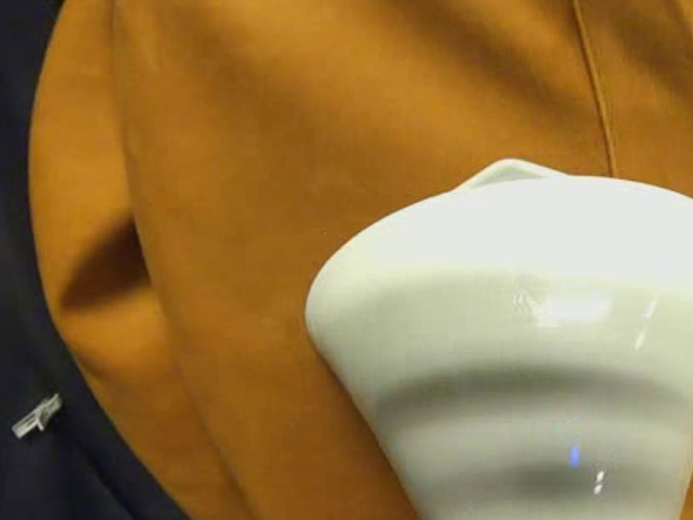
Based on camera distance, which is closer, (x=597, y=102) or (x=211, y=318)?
(x=597, y=102)

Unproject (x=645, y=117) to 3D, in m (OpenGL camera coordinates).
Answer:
(0.058, 0.037, -0.098)

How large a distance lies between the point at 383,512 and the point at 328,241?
87mm

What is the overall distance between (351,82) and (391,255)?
0.046 m

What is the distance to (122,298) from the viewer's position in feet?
0.551

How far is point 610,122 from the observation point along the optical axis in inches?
4.01

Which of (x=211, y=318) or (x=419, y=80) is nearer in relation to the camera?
(x=419, y=80)

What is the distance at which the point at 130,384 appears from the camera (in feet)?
0.568

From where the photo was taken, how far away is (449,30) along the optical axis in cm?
10.8

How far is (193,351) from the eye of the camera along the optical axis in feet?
0.511

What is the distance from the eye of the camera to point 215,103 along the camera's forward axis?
130 mm

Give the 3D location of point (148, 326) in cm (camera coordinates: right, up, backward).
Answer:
(-6.5, -2.0, -16.8)

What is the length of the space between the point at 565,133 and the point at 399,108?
0.036 meters

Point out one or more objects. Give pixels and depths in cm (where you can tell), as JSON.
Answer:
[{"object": "brown-orange shirt", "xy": [434, 72], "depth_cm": 11.2}, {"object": "white garment steamer", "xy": [540, 422]}, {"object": "small clip", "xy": [37, 419]}]

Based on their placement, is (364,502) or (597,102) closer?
(597,102)

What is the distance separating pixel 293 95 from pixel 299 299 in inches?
2.20

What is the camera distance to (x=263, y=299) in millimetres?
140

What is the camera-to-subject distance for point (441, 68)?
0.111 m
